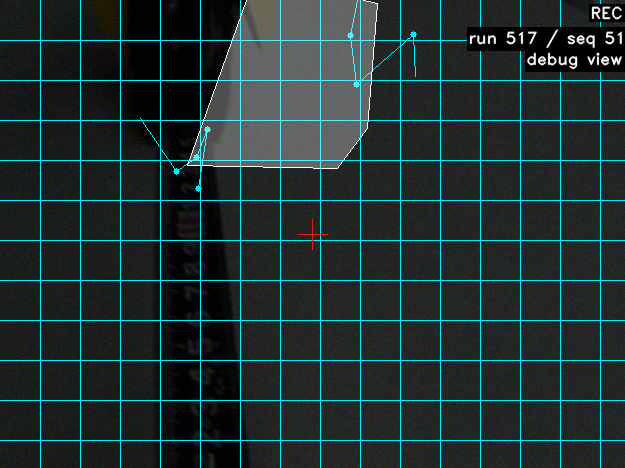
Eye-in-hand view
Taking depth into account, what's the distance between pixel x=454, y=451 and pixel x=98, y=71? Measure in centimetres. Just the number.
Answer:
27.0
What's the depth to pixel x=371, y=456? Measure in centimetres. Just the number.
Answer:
13.4
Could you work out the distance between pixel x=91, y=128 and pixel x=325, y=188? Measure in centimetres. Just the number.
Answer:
12.2
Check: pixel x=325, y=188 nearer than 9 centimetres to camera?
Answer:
no
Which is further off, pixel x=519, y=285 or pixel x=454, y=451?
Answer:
pixel x=519, y=285
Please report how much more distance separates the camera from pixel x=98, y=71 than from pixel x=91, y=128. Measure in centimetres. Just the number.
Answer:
3.3
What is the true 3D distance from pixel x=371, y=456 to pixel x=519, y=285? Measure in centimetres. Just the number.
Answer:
10.9
